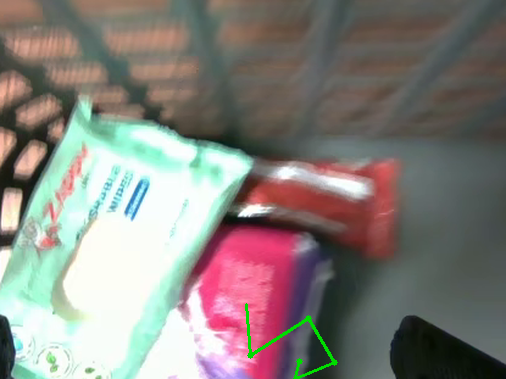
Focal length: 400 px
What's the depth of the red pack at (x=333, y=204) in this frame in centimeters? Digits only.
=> 21.7
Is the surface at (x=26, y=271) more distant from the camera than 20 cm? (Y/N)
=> N
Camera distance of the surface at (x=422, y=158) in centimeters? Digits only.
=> 22.6
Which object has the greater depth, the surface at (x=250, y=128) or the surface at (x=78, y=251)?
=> surface at (x=250, y=128)
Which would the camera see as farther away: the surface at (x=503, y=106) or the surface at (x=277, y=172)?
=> surface at (x=277, y=172)
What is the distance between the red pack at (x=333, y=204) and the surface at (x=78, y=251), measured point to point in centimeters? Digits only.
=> 13.1
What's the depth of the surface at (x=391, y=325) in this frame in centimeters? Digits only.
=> 22.3
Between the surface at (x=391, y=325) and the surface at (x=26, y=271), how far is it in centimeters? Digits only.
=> 18.6
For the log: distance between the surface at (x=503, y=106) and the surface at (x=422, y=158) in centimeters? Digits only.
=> 5.8
